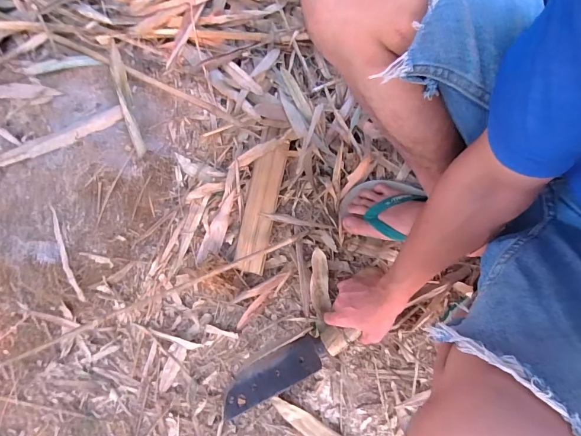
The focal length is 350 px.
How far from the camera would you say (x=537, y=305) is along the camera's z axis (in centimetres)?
26.9

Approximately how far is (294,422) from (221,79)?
0.641m

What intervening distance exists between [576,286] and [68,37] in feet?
2.879

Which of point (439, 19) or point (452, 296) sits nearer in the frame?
point (439, 19)

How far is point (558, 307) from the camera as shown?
266 mm

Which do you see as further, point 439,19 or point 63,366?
point 63,366

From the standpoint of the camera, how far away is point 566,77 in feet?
0.723

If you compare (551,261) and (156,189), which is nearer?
(551,261)

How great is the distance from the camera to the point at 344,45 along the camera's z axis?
315 millimetres

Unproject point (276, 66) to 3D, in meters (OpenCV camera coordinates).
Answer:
(-0.027, -0.291, 0.675)

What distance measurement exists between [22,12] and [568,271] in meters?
0.996

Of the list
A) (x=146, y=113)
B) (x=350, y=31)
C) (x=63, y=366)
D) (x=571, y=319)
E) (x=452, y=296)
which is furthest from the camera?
(x=63, y=366)

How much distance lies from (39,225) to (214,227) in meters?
0.320

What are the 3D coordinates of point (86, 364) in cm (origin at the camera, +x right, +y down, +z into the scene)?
(-42.1, 30.3, 72.9)

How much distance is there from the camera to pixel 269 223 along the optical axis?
25.63 inches

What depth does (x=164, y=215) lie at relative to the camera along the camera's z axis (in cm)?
68.0

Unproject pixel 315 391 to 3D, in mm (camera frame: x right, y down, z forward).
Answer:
(45, 312, 634)

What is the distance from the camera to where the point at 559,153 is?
26.4 cm

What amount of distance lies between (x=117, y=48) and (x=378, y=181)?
0.555m

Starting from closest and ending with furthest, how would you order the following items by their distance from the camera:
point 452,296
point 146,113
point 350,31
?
point 350,31, point 452,296, point 146,113

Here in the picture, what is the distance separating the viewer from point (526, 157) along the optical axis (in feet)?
0.901

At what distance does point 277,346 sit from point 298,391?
88 millimetres

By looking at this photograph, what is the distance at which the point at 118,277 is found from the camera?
27.36 inches
